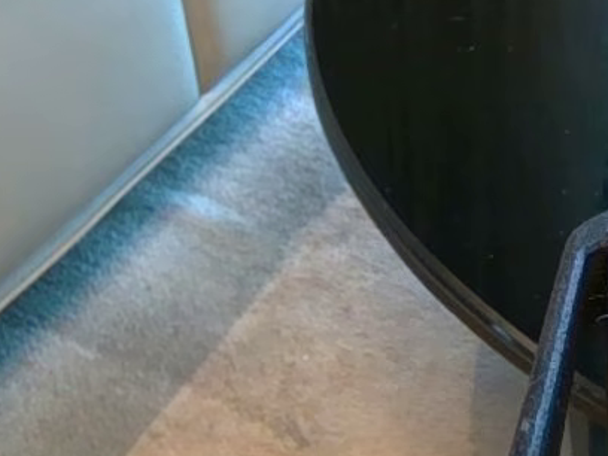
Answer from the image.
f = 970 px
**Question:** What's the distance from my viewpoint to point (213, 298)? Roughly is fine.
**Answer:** 44 in.

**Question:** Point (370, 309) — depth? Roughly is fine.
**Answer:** 42 in.

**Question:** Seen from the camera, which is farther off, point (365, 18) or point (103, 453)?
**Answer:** Point (103, 453).

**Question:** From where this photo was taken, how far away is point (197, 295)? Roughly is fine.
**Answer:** 44 in.

